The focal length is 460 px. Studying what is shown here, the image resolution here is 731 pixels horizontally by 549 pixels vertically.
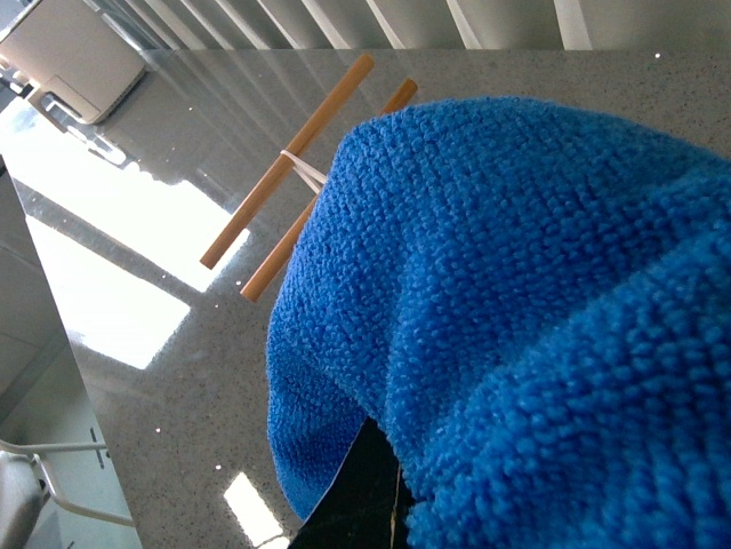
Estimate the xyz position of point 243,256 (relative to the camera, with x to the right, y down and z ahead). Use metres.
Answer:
(-0.166, -0.032, 0.622)

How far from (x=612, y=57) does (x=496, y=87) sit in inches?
4.78

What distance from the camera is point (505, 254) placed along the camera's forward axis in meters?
0.06

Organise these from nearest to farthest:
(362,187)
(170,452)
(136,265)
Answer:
(362,187) < (170,452) < (136,265)

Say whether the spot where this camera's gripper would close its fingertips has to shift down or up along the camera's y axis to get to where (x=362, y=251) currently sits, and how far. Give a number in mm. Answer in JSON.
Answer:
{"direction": "up", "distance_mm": 27}

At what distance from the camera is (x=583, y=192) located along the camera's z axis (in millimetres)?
63

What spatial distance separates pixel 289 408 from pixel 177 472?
0.45m

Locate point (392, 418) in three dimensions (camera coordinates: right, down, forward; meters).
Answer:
(0.004, 0.020, 0.067)

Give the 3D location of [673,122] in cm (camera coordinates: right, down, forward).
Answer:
(25.8, -13.2, 37.7)

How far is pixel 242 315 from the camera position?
55.5cm

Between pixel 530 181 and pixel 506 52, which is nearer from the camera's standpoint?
pixel 530 181

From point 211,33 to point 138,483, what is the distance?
42.49 inches

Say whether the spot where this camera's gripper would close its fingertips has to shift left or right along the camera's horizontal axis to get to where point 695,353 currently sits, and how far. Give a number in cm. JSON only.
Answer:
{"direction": "right", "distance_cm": 3.2}

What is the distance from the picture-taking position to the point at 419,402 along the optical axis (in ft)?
0.21

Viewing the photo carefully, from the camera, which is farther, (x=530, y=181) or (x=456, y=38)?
(x=456, y=38)

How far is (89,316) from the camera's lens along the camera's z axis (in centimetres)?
78.5

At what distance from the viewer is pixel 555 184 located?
0.212 ft

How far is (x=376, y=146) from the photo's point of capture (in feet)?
0.25

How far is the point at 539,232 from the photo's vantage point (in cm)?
6.3

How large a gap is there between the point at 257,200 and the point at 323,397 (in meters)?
0.33

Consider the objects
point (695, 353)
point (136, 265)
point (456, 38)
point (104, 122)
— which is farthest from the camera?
point (104, 122)

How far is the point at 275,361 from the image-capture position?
0.10m

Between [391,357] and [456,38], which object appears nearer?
[391,357]

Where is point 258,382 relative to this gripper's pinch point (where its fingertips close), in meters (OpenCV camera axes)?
(-0.121, 0.085, 0.379)

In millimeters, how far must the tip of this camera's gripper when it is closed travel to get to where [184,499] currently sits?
441

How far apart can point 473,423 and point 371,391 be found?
0.02 m
